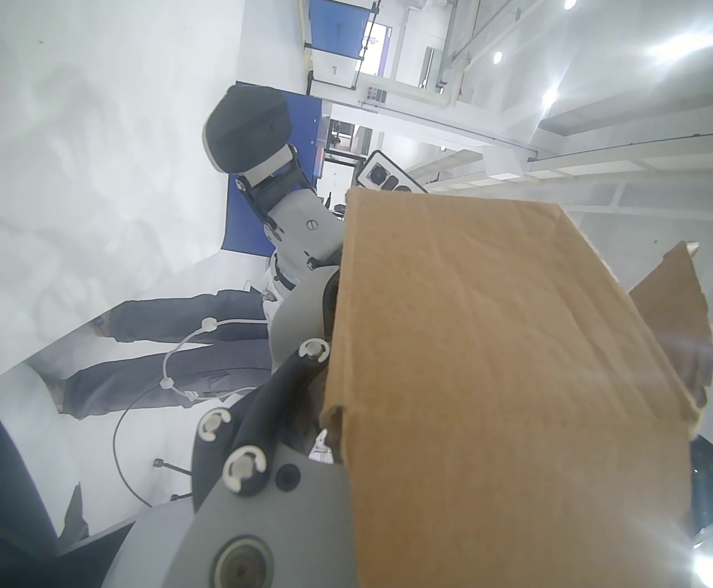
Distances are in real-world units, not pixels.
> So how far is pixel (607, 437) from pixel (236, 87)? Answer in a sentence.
I'd say 20.8 cm.
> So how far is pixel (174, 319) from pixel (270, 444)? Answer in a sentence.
I'd say 117.0 cm.
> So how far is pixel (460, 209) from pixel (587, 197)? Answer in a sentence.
I'd say 592.3 cm.
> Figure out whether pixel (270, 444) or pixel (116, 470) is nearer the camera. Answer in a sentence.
The closer one is pixel (270, 444).
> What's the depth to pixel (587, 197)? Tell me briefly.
Around 420.7 cm.
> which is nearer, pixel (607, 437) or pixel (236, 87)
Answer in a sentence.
It looks like pixel (607, 437) is nearer.
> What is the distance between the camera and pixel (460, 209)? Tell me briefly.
Roughly 9.9 cm from the viewpoint.
